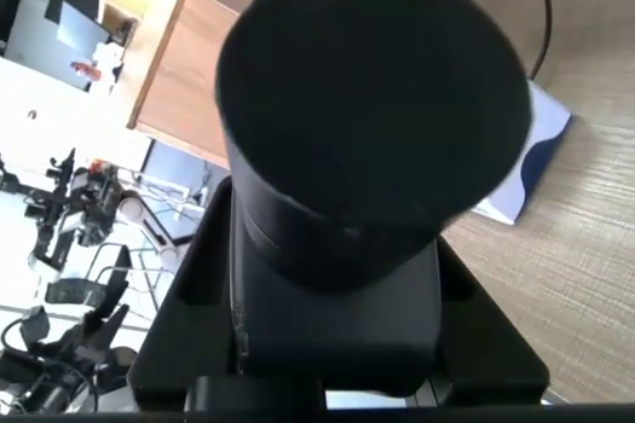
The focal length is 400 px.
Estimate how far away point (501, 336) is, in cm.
7.7
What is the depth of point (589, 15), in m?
0.36
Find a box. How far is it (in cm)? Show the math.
Position in the image: (500, 207)
Edge pixels: (497, 220), (551, 97)
Size in the image = sqrt((551 - 497)^2 + (220 - 97)^2) = 134 px
Actual size ≈ 10.9 cm
Distance from the camera = focal length * actual size / size in the image = 400 * 10.9 / 134 = 32.5 cm
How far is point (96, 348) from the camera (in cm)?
56.7
